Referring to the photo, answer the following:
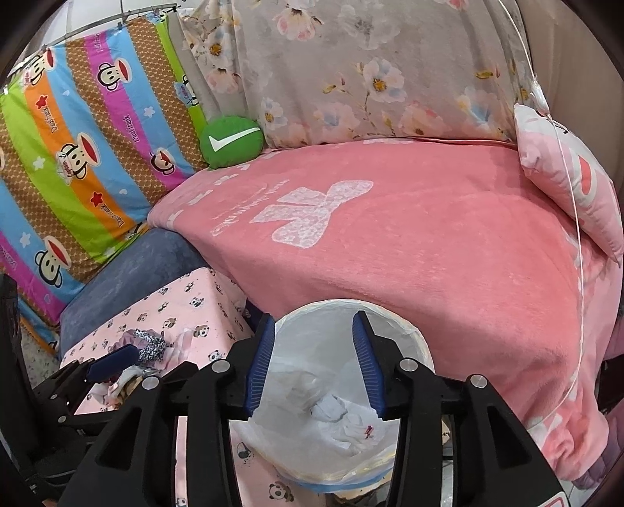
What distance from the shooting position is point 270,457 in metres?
0.193

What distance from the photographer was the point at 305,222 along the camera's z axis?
484 millimetres

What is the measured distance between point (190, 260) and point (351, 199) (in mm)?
634

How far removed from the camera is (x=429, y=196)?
44.0 centimetres

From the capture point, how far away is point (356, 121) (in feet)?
2.687

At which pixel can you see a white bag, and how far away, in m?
(417,343), 0.259 m

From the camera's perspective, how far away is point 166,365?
31.0cm

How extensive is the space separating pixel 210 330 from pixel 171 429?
35.1 cm

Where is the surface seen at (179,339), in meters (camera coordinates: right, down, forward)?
(-0.240, 0.138, 0.373)

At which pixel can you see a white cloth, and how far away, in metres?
[359, 429], 0.376 metres

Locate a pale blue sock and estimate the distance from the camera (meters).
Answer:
(328, 409), 0.408 meters

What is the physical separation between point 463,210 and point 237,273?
526mm

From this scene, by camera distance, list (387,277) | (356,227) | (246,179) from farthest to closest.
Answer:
(246,179)
(356,227)
(387,277)

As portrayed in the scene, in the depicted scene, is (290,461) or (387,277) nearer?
(290,461)

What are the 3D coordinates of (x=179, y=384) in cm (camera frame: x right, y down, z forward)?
(-5.1, 4.6, 7.4)

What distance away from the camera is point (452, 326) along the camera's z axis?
10.23 inches

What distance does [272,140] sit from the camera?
3.684 ft

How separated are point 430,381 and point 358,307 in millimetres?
268

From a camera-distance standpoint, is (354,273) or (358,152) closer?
(354,273)

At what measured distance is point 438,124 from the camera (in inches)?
25.08
